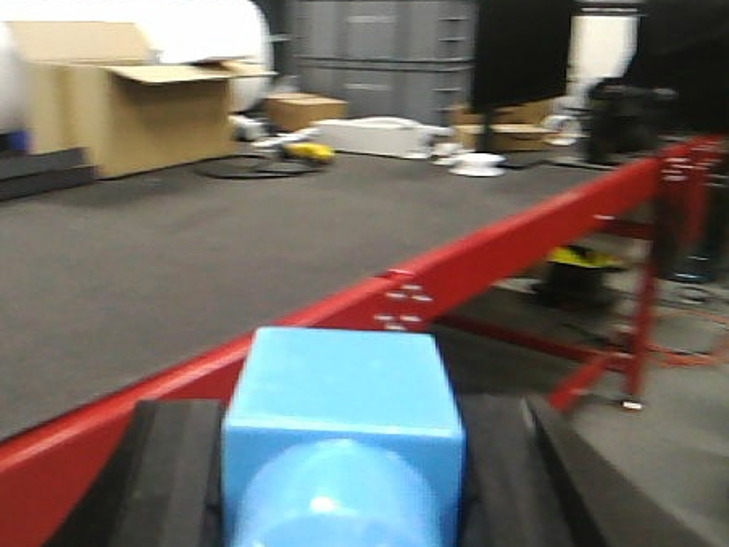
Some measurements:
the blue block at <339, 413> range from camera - 4.0 in
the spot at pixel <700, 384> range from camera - 96.6 in
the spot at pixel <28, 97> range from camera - 67.7 in
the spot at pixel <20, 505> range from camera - 27.9 in
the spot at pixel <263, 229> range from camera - 54.0 in
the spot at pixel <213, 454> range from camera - 4.0 in
